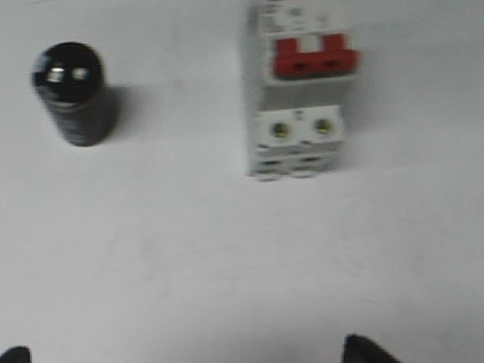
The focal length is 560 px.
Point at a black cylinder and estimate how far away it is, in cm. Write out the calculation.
Location: (69, 84)
Endpoints: (46, 108), (103, 80)
Span in pixels = sqrt((103 - 46)^2 + (108 - 80)^2) = 64 px
True span: about 2.7 cm
Depth = focal length * true span / span in pixels = 560 * 2.7 / 64 = 23.6 cm
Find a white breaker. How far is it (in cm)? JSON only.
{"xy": [299, 48], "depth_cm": 21.6}
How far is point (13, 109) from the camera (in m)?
0.285
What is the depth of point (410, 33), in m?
0.297
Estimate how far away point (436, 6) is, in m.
0.300
